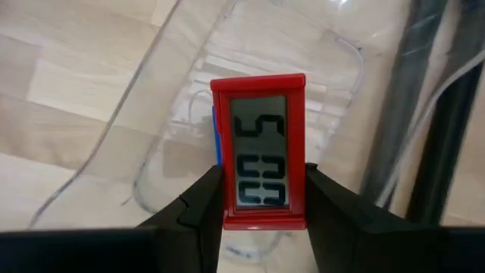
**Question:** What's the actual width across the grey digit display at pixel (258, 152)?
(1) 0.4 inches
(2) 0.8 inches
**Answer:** (2) 0.8 inches

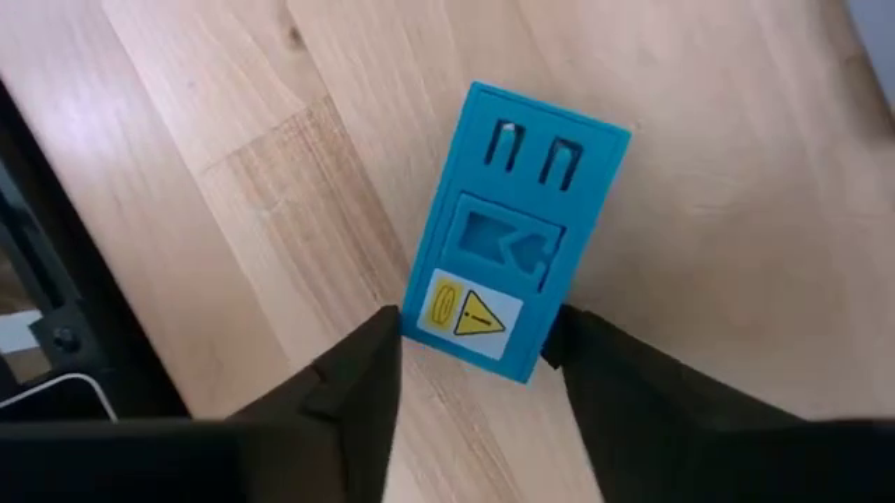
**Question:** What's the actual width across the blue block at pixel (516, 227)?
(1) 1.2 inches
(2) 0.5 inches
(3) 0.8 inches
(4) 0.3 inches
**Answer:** (1) 1.2 inches

